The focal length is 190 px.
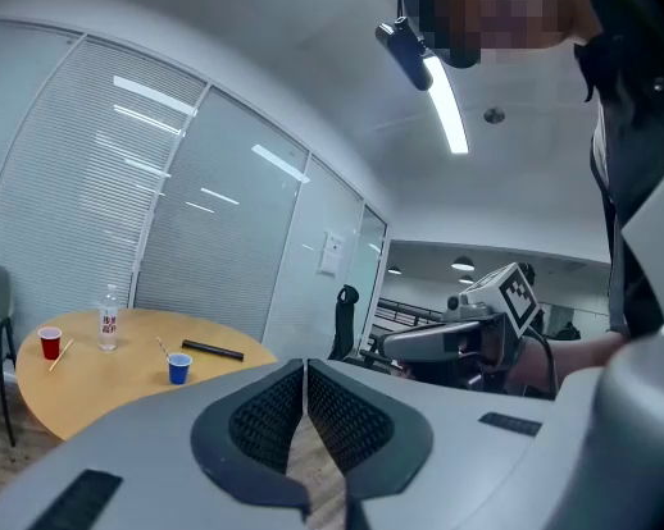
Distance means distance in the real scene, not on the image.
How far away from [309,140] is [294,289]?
5.083ft

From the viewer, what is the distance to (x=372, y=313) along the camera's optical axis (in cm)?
316.0

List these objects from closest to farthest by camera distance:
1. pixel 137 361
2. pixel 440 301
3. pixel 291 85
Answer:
pixel 137 361 → pixel 291 85 → pixel 440 301

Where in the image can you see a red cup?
(51,343)

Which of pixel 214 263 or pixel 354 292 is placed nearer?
pixel 214 263

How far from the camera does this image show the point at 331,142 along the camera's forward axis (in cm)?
202.1

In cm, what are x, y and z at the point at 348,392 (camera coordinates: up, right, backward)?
(-5.4, 0.8, -7.5)

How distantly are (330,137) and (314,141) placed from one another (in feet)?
0.942

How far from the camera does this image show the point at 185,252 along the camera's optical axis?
1062 millimetres

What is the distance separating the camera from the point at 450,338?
0.178 meters

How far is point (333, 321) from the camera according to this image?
7.929 ft

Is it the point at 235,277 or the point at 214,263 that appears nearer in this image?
the point at 214,263

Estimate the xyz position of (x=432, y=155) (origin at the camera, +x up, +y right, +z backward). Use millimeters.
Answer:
(1673, 1599, -2658)

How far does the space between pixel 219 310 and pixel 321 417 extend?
4.896 ft

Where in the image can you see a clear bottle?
(109, 321)

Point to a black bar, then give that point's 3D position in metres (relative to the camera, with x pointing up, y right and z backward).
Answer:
[212,348], at (-0.350, -0.480, -0.659)

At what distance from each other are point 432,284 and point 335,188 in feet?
14.807

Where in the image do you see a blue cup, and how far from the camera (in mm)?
[181,369], 413 mm

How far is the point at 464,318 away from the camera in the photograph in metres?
0.221

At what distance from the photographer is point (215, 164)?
113.5 centimetres

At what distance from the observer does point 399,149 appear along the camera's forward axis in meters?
2.707
